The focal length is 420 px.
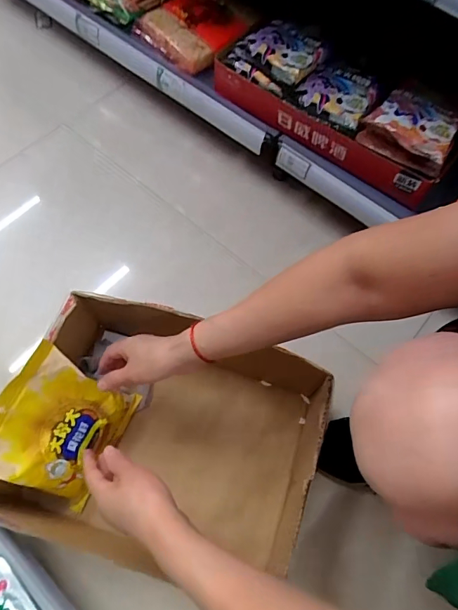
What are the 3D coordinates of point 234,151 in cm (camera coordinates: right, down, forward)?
(1.1, -31.5, 86.9)

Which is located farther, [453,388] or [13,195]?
[13,195]

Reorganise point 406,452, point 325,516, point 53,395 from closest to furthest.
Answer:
point 406,452 → point 53,395 → point 325,516

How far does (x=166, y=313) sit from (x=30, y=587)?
1.075 ft

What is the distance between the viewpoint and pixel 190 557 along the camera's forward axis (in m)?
0.311

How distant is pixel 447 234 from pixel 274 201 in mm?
522

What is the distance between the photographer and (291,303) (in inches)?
15.57

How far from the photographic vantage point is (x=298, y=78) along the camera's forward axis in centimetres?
67.6

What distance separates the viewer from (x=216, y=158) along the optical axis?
2.821ft

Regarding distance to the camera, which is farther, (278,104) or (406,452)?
(278,104)

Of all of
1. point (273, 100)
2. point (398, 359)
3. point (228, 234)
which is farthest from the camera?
point (228, 234)

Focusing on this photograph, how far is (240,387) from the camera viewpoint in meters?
0.646

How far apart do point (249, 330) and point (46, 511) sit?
1.252 feet

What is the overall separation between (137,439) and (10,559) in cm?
21.0

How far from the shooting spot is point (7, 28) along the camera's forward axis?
1148 mm

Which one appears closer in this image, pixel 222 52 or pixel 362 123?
pixel 362 123

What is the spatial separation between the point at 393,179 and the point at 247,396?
0.400m

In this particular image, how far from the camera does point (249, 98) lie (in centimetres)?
72.0

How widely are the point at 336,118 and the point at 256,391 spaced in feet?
1.451

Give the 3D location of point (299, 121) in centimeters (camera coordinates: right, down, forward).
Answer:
(11.3, -29.3, 67.6)

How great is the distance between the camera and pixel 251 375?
2.152 feet

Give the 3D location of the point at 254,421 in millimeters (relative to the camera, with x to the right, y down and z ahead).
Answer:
(39, 177, 637)

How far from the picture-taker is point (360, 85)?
69.5 cm
